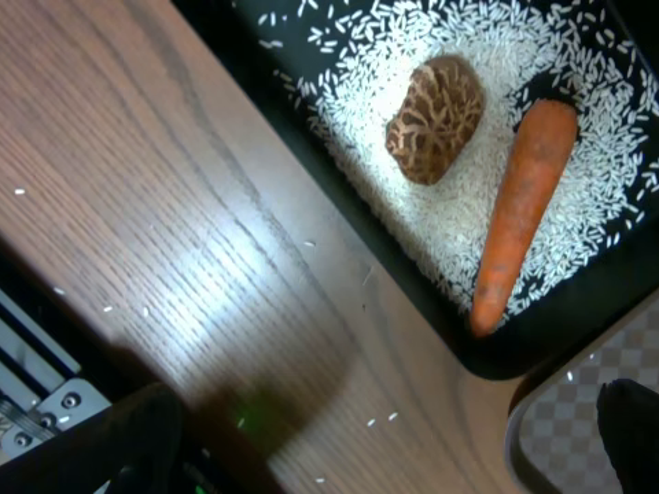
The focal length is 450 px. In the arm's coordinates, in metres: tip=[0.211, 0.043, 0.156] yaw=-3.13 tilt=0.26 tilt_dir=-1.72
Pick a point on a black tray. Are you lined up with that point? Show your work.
Black tray: at (547, 334)
Going straight down, the gripper lands at: (377, 250)
Error right in the picture: about 0.100 m
Error up in the picture: about -0.048 m
Picture right, in the arm's axes = (cos(yaw), sin(yaw)) = (cos(-3.13), sin(-3.13)) = (-1.000, -0.012)
Picture up, in the arm's axes = (-sin(yaw), cos(yaw)) = (0.012, -1.000)
Move = error right * picture right + error up * picture up = 0.100 * (-1.000, -0.012) + (-0.048) * (0.012, -1.000) = (-0.101, 0.047) m
New position = tip + move = (0.211, 0.043) + (-0.101, 0.047) = (0.110, 0.090) m
Length of the move = sqrt((-0.101)^2 + 0.047^2) = 0.111 m
Lined up (within 0.02 m)? 0.111 >= 0.02, so no
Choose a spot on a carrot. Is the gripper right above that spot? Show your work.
Carrot: at (547, 131)
Going straight down, the gripper lands at: (377, 250)
Error right in the picture: about 0.084 m
Error up in the picture: about 0.066 m
Picture right, in the arm's axes = (cos(yaw), sin(yaw)) = (cos(-3.13), sin(-3.13)) = (-1.000, -0.012)
Picture up, in the arm's axes = (-sin(yaw), cos(yaw)) = (0.012, -1.000)
Move = error right * picture right + error up * picture up = 0.084 * (-1.000, -0.012) + 0.066 * (0.012, -1.000) = (-0.083, -0.067) m
New position = tip + move = (0.211, 0.043) + (-0.083, -0.067) = (0.128, -0.024) m
Length of the move = sqrt((-0.083)^2 + (-0.067)^2) = 0.107 m
Lined up (within 0.02 m)? 0.107 >= 0.02, so no
